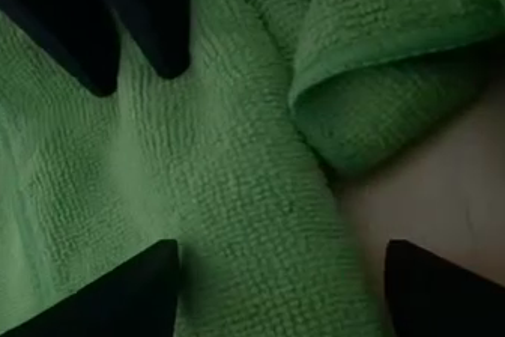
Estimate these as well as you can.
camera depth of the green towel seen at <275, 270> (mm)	97
